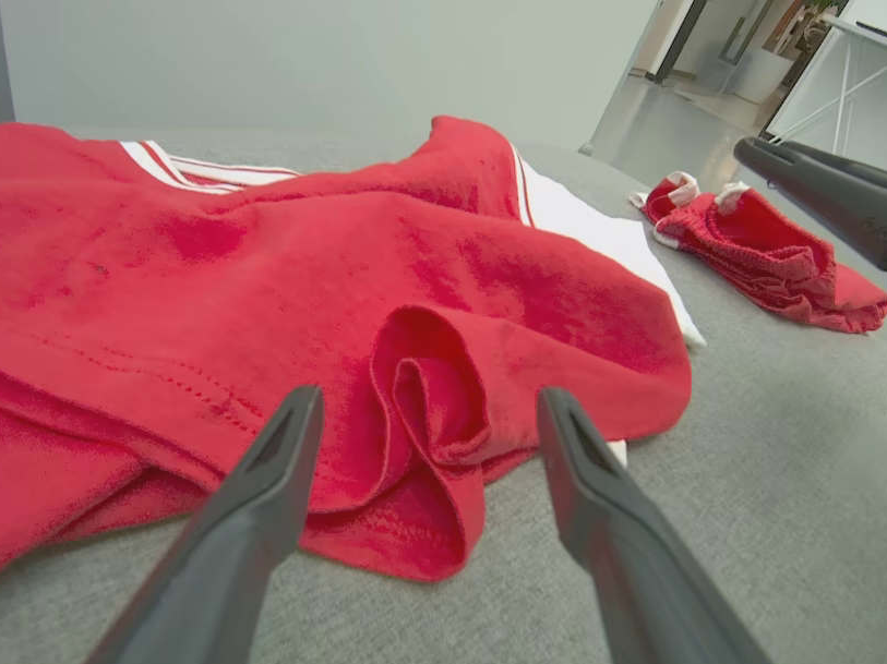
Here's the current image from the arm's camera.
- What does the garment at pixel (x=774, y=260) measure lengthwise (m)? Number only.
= 0.186
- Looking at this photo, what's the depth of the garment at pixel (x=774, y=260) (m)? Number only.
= 0.331
